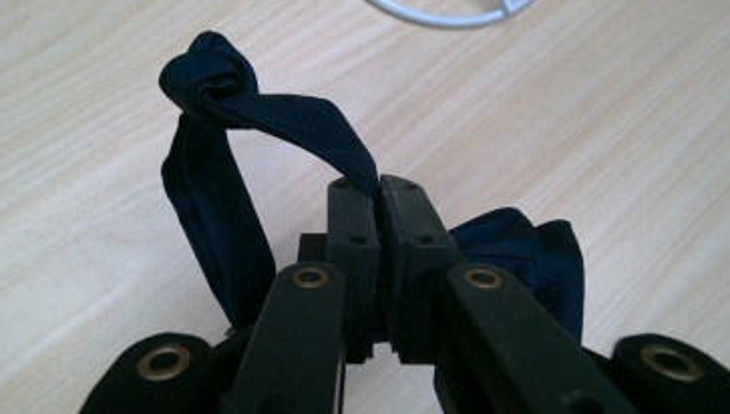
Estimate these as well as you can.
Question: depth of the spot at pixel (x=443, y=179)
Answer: That's 21.6 centimetres.

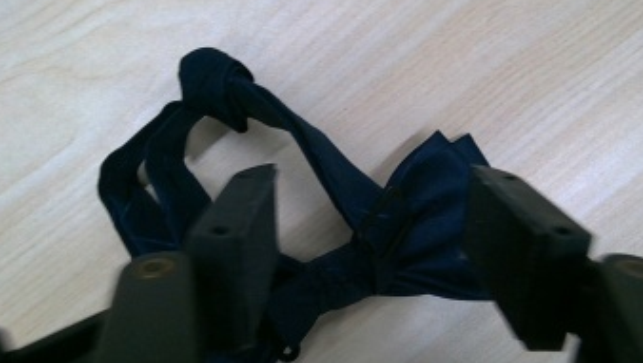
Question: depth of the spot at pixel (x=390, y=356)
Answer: That's 13.2 centimetres.

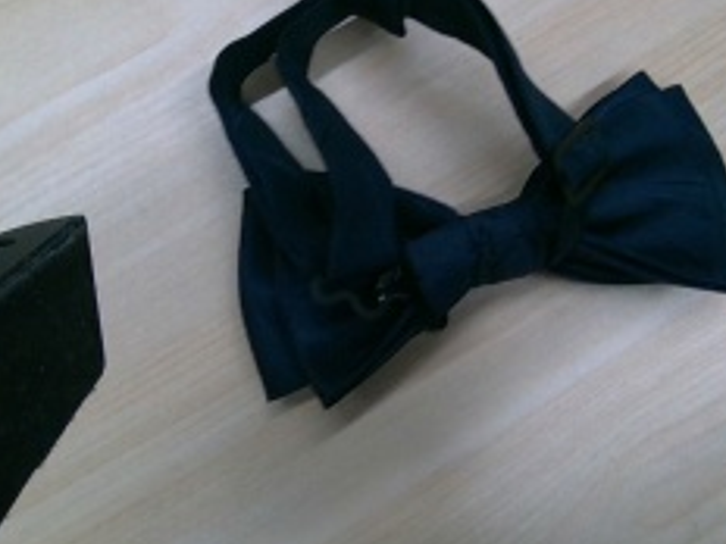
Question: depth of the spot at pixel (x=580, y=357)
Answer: That's 16.0 centimetres.

